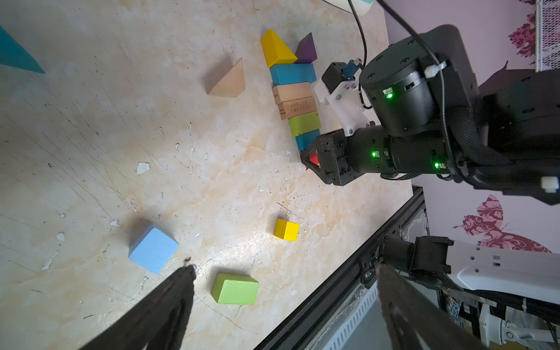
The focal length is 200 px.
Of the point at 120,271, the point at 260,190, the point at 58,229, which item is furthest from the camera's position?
the point at 260,190

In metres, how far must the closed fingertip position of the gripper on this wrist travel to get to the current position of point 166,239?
0.147

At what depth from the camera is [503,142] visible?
161 mm

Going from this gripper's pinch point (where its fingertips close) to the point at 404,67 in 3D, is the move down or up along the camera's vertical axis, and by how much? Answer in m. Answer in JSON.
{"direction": "up", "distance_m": 0.126}

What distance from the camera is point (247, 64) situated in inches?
11.32

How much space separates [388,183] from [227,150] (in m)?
0.461

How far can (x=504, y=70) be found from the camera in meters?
0.477

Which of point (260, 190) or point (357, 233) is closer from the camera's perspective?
point (260, 190)

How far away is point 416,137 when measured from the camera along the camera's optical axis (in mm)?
197

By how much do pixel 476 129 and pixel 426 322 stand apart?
0.164 meters

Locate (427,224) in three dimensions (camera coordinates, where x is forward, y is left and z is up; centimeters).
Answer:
(67.6, -50.4, -18.3)

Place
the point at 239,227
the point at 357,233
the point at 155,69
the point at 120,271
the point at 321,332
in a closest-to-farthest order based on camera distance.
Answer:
the point at 120,271
the point at 155,69
the point at 239,227
the point at 321,332
the point at 357,233

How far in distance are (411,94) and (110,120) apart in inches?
11.00

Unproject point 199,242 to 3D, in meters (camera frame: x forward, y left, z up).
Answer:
(0.236, 0.099, -0.084)

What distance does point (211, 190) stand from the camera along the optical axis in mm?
247

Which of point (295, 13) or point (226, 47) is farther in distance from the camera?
point (295, 13)

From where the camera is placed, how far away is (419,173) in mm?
204

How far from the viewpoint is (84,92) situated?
0.181 metres

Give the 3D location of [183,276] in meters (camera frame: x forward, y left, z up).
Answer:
(0.092, 0.046, -0.048)

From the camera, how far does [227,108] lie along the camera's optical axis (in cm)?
26.6

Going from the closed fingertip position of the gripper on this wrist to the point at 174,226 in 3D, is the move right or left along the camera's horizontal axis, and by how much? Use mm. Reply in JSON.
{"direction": "left", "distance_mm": 121}

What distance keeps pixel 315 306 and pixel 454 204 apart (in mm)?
575

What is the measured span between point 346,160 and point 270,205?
0.127m

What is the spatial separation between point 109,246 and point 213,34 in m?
0.257

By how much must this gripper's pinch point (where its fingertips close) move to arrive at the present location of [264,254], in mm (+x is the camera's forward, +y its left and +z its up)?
(193, 25, -69)

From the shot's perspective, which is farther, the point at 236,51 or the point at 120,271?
the point at 236,51

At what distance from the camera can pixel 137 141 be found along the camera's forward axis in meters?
0.204
